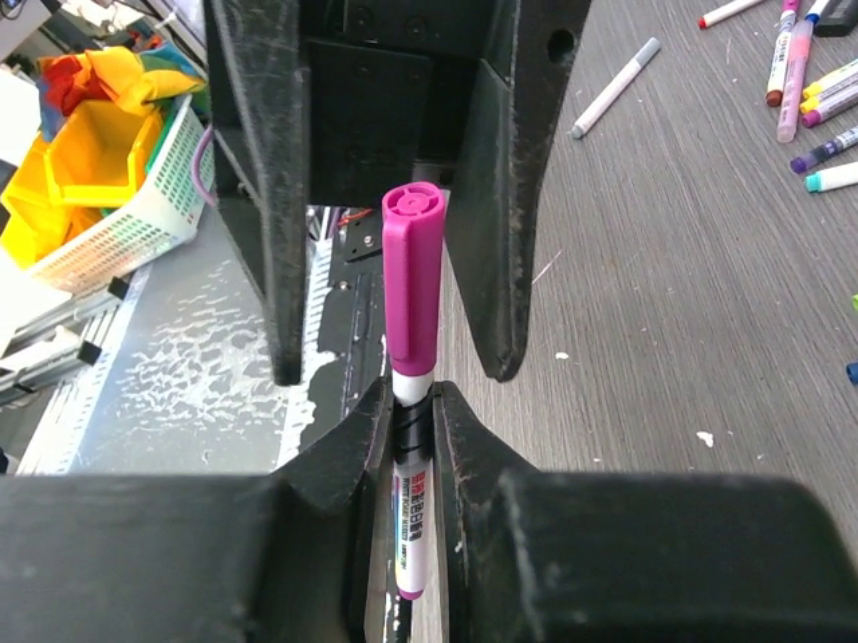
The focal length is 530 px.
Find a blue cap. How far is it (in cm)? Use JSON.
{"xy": [814, 184], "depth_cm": 33.9}
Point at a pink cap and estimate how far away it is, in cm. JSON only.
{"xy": [416, 206], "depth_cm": 9.9}
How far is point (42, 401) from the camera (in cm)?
74.7
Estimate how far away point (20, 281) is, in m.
0.916
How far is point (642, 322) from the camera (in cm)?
35.6
